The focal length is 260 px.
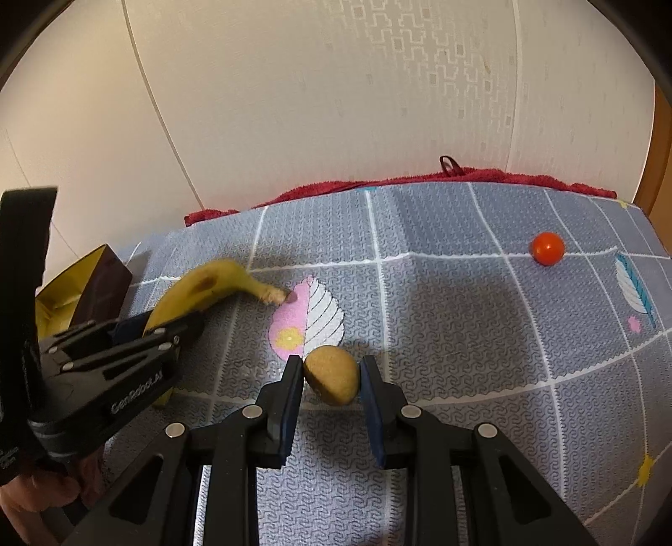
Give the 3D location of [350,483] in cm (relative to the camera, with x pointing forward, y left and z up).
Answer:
(10.1, -1.0, -9.3)

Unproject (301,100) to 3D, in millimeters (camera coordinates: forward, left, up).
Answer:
(199, 28, 187)

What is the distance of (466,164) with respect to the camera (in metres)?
0.239

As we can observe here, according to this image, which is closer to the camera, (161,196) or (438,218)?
(438,218)

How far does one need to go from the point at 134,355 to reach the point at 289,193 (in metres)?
0.231

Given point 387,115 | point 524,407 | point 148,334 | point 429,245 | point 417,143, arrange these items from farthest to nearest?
1. point 417,143
2. point 387,115
3. point 429,245
4. point 148,334
5. point 524,407

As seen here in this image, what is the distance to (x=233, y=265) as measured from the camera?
179mm

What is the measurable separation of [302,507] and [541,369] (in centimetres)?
15.5

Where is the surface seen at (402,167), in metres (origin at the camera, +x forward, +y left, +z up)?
(0.253, -0.080, 0.138)

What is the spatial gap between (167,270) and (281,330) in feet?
0.510

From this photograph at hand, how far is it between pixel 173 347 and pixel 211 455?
0.066 m

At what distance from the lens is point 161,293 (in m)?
0.207

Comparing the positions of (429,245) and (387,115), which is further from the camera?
(387,115)

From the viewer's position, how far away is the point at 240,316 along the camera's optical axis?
176 millimetres

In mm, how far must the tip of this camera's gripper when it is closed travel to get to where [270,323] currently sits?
59

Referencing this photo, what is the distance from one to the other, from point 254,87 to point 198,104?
0.212 ft

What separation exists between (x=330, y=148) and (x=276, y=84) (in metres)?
0.091

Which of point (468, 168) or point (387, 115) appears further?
point (468, 168)

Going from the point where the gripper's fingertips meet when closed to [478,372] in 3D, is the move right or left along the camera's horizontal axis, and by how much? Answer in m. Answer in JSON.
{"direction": "right", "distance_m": 0.082}

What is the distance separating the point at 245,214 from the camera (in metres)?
0.251

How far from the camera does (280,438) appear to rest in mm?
69

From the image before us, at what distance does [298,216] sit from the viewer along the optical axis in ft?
0.760

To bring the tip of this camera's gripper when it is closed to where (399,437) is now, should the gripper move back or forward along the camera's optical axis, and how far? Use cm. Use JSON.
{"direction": "back", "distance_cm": 5.9}

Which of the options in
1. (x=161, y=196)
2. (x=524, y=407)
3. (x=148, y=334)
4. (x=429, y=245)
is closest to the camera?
(x=524, y=407)

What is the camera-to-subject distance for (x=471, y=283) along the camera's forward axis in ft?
0.525

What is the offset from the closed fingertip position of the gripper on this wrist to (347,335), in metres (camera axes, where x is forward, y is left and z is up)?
(0.024, -0.009, 0.011)

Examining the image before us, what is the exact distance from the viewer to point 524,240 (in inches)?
6.85
